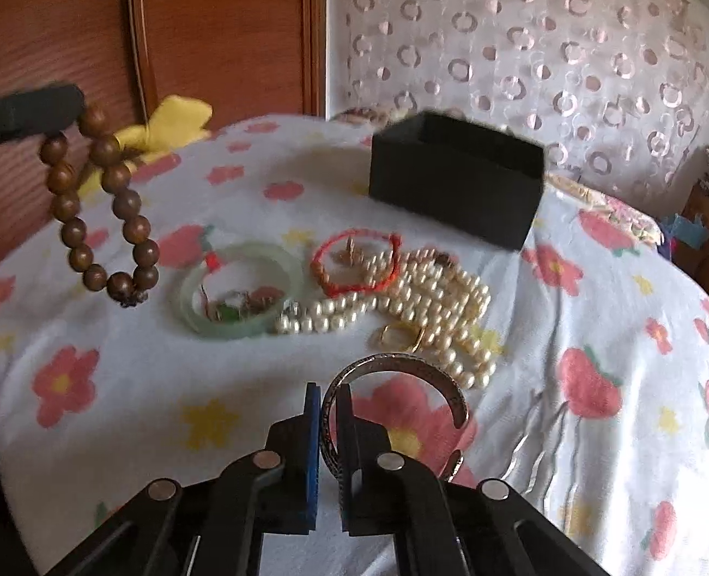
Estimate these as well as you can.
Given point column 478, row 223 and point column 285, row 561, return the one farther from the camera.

point column 478, row 223

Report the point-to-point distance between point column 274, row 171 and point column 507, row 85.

approximately 188.8 cm

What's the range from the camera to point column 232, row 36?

approximately 77.2 cm

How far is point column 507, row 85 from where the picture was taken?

approximately 153.1 cm

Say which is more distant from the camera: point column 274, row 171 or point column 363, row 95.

point column 363, row 95

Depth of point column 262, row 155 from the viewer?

approximately 33.5 cm

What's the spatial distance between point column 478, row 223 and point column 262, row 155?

approximately 23.6 cm

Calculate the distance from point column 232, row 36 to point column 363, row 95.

approximately 140.6 cm

